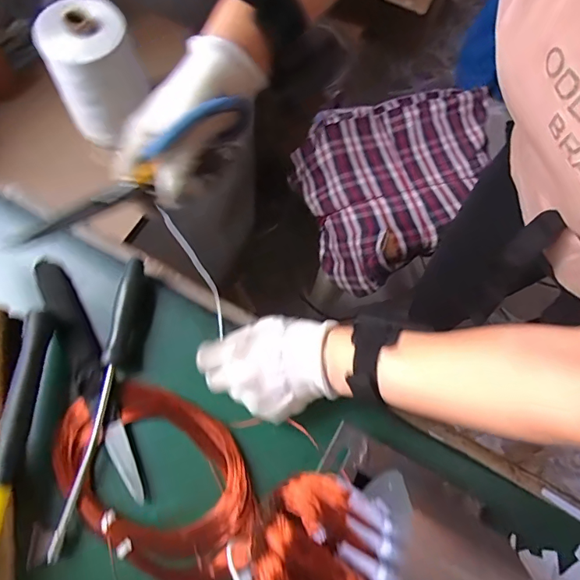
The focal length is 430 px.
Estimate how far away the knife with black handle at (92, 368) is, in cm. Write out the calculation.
Opposite edges: (49, 259), (130, 495)
Physical span ≈ 21.8 cm
Span in the image = √((130 - 49)² + (495 - 259)²) = 250 px
Depth = focal length × physical span / span in the image = 430 × 21.8 / 250 = 37.5 cm
